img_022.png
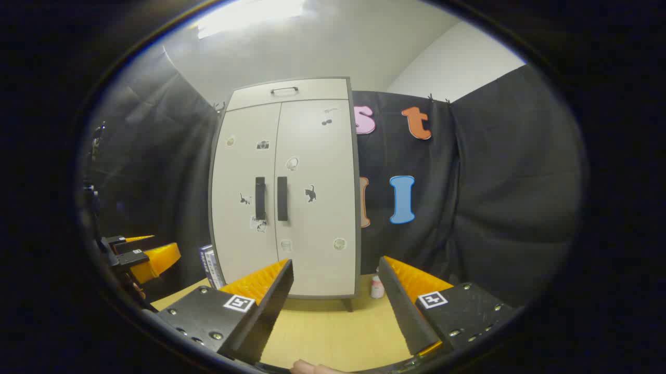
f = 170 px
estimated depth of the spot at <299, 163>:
0.508m
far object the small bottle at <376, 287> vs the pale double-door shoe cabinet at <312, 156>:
the small bottle
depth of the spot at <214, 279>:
0.537m
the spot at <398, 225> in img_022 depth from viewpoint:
0.876m
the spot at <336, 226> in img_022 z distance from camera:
0.500m
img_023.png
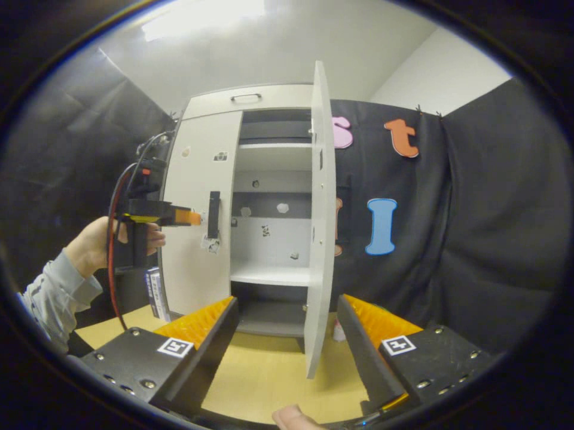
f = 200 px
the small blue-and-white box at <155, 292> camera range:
0.605m
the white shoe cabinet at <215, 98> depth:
0.574m
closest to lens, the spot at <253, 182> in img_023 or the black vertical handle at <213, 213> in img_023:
the black vertical handle at <213, 213> in img_023
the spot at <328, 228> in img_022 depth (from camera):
0.500m
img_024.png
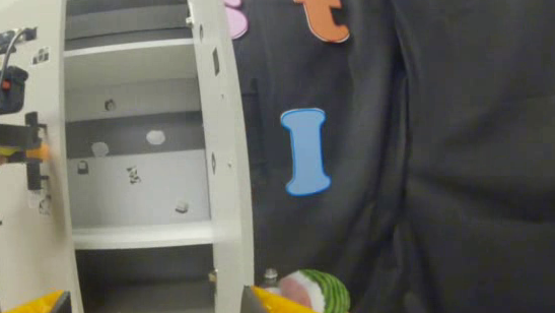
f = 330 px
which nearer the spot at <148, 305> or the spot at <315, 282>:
the spot at <148, 305>
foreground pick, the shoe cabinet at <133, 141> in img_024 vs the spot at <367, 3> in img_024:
the shoe cabinet at <133, 141> in img_024
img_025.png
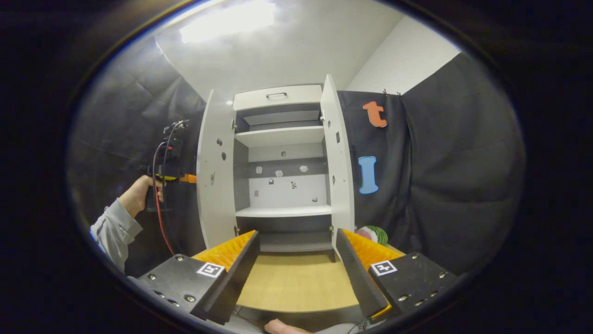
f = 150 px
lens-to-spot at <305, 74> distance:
1.806m
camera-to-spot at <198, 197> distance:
0.377m
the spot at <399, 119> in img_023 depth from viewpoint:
0.809m
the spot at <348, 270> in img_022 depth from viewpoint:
0.495m
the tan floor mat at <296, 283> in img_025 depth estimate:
0.452m
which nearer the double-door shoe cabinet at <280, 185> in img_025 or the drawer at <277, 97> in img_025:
the drawer
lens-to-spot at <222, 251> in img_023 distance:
0.517m
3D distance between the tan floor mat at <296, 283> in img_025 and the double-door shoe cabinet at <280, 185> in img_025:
0.649m
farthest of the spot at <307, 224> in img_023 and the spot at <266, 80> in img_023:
the spot at <266, 80> in img_023
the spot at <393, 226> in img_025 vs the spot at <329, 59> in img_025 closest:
the spot at <393, 226> in img_025
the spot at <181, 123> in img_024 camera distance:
0.860m
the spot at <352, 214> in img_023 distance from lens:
0.843m
